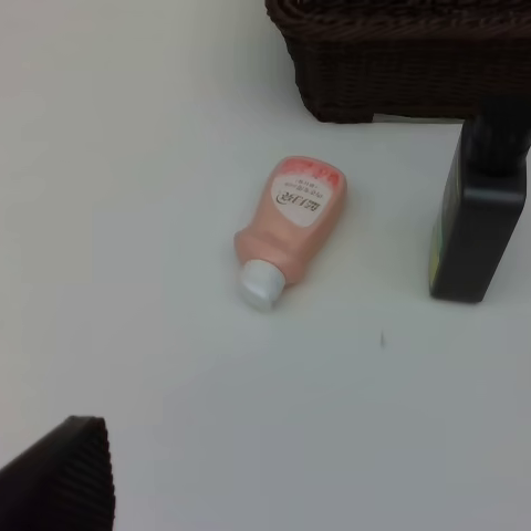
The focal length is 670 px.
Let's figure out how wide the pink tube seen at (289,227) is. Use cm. 4.8 centimeters.
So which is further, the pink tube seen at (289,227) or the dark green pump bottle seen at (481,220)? The pink tube.
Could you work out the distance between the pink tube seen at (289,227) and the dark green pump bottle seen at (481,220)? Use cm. 12.5 centimeters.
